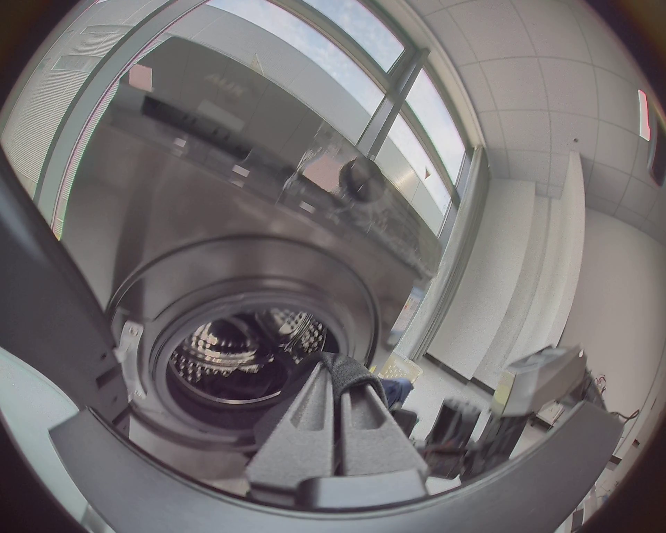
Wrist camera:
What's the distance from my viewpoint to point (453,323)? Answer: 190 cm
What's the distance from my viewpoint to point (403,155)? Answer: 124 cm
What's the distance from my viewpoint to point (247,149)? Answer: 13 cm
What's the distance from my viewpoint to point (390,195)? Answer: 25 cm
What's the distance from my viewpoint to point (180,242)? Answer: 13 cm
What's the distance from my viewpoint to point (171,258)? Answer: 14 cm
